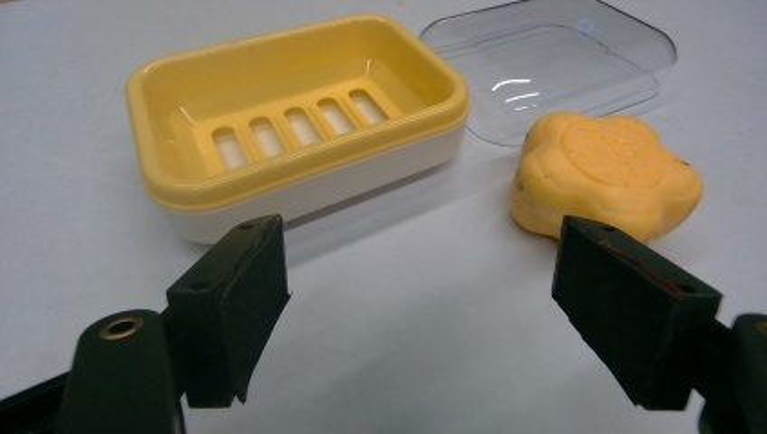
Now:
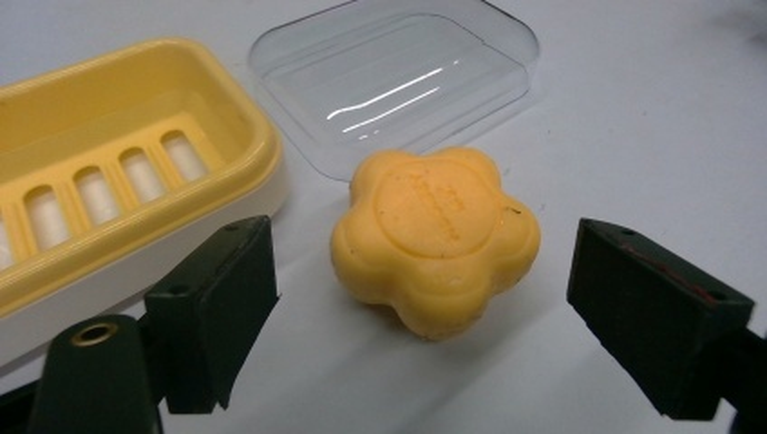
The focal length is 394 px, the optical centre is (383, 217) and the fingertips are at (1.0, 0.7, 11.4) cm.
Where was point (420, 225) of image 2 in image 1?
[603, 163]
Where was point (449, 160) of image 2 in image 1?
[620, 122]
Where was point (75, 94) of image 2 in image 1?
[298, 49]
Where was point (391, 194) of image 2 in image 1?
[575, 139]
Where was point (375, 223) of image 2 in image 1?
[564, 157]
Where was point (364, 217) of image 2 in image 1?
[553, 153]
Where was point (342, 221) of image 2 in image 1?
[533, 155]
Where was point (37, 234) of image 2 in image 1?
[257, 149]
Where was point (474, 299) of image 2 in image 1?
[653, 222]
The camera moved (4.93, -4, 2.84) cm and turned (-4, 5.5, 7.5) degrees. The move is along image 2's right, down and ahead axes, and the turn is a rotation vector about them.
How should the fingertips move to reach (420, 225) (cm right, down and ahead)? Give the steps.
Match in image 1: (603, 163)
Lens distortion: small
Without the rotation = (603, 163) rotated by (4, -5.5, -7.5) degrees = (548, 113)
Shift in x = 548 − 420 = 128 px
Pixels from centre = 548 − 383 = 165 px
Depth = (focal length × move right − pixels from centre × move ahead) / shift = (394 × 4.93 − 165 × 2.84) / 128 = (1942.42 − 468.6) / 128 = 1473.82 / 128 = 11.5 cm
Right of the camera = (x − centre x) × depth / focal length = (420 − 383) × 11.5 / 394 = 1.1 cm
Down from the camera = (y − centre y) × depth / focal length = (225 − 217) × 11.5 / 394 = 0.2 cm
From the fingertips = (right, down, depth) − fingertips = (1.1, 0.2, 11.5) − (1.0, 0.7, 11.4) = (0.1, -0.5, 0.1) cm
Would closing now pinch that exact spot? yes
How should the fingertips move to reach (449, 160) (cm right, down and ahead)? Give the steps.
Match in image 1: (620, 122)
Lens distortion: small
Without the rotation = (620, 122) rotated by (4, -5.5, -7.5) degrees = (560, 71)
Shift in x = 560 − 449 = 111 px
Pixels from centre = 560 − 383 = 177 px
Depth = (focal length × move right − pixels from centre × move ahead) / shift = (394 × 4.93 − 177 × 2.84) / 111 = (1942.42 − 502.68) / 111 = 1439.74 / 111 = 13.0 cm
Right of the camera = (x − centre x) × depth / focal length = (449 − 383) × 13.0 / 394 = 2.2 cm
Down from the camera = (y − centre y) × depth / focal length = (160 − 217) × 13.0 / 394 = -1.9 cm
From the fingertips = (right, down, depth) − fingertips = (2.2, -1.9, 13.0) − (1.0, 0.7, 11.4) = (1.2, -2.6, 1.6) cm
Would closing now pinch that exact spot? no
